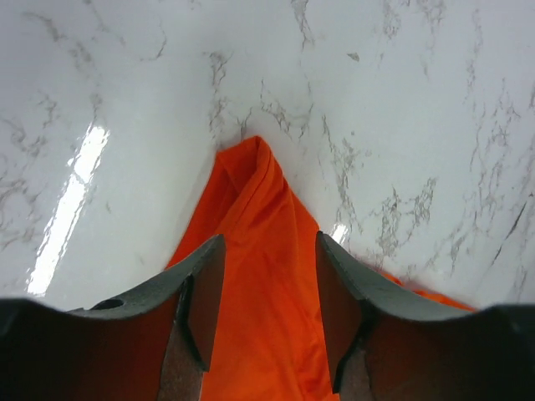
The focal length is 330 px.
**Question:** Given the gripper's current pointing direction, how far ahead of the fingertips is the orange cloth at pixel 259,292? Give it in inches.
**Answer:** About 1.5 inches.

**Question:** lateral offset of the orange cloth at pixel 259,292 from the gripper fingers? Give it in inches.
**Answer:** Roughly 0.4 inches left.

